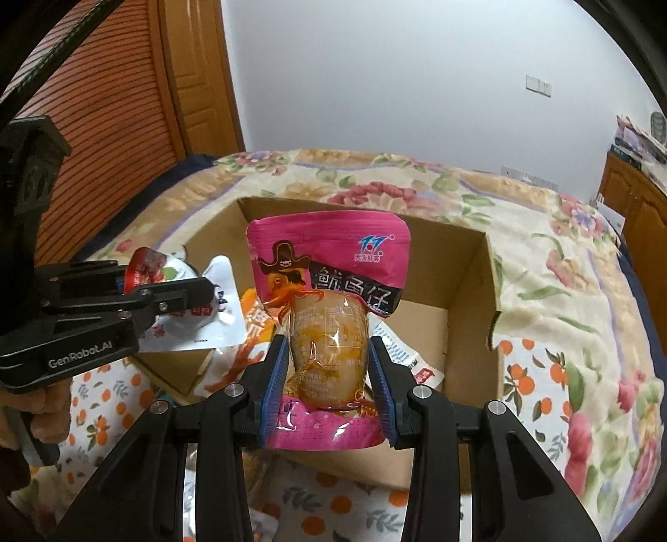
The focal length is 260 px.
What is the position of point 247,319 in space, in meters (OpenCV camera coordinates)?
(-0.098, 0.054, 0.306)

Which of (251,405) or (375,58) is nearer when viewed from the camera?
(251,405)

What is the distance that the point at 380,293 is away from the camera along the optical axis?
11.8 cm

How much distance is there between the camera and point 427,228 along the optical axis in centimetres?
24.9

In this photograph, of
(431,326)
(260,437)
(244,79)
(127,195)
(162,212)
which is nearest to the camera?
(260,437)

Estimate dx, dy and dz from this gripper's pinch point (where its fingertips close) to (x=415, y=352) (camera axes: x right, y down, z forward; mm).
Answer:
(98, 48, 136)

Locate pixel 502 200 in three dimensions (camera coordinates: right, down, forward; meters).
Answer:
(0.482, -0.209, 0.560)

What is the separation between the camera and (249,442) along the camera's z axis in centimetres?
6.4

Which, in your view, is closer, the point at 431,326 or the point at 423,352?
the point at 423,352

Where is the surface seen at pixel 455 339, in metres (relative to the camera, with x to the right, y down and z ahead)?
(0.140, 0.068, 0.249)

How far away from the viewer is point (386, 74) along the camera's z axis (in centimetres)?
109.3

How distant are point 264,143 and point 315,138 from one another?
16.60 inches

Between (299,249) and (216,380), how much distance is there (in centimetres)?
21.4

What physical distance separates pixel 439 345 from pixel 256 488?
0.250 meters

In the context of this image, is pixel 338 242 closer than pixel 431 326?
Yes

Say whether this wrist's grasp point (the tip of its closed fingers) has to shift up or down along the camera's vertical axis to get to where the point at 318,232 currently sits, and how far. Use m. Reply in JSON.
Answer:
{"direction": "up", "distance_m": 0.056}

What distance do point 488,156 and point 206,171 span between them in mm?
1482

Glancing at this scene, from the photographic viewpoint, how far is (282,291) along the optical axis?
0.401ft

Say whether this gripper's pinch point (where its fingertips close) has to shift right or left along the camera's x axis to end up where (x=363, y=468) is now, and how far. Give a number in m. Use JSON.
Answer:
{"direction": "right", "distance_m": 0.033}

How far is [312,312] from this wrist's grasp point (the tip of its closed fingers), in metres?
0.031

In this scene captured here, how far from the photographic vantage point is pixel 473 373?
0.545ft

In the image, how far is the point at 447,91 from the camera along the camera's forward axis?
1035 millimetres

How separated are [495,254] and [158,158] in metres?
0.994

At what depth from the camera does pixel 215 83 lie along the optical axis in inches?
48.81

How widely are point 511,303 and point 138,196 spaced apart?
0.938 m

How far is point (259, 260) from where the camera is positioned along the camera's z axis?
118 mm

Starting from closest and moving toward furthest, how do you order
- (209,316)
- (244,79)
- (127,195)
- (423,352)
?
(209,316) → (423,352) → (127,195) → (244,79)
